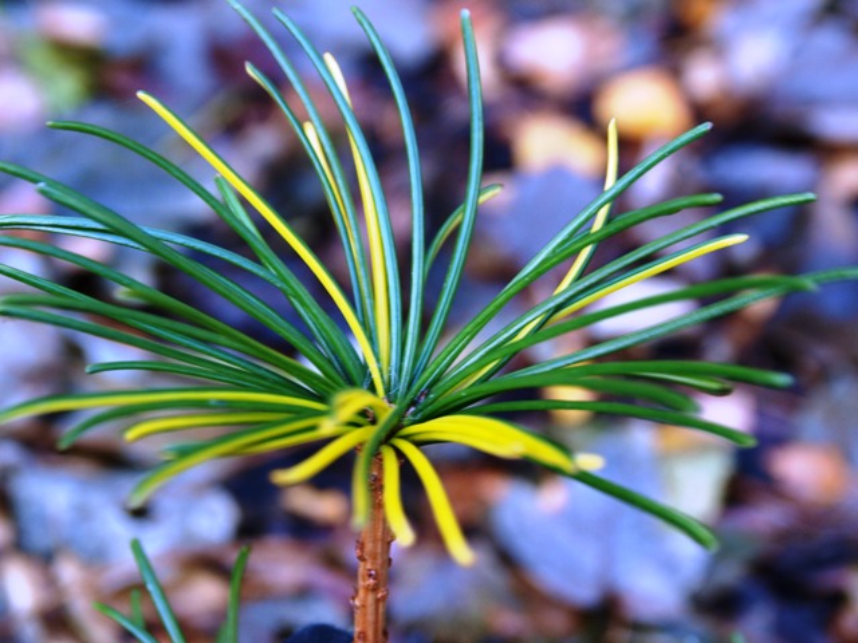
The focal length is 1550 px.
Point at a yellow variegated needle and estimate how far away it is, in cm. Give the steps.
Position in the image: (370, 233)
Opposite edges: (333, 56), (386, 370)
Span in the image = √((386 − 333)² + (370 − 56)²) = 318 px
Physical span ≈ 8.0 cm
Depth = focal length × physical span / span in the image = 1550 × 8.0 / 318 = 39.0 cm
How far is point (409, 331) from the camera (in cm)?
38.0
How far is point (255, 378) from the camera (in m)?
0.366
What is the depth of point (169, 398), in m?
0.333
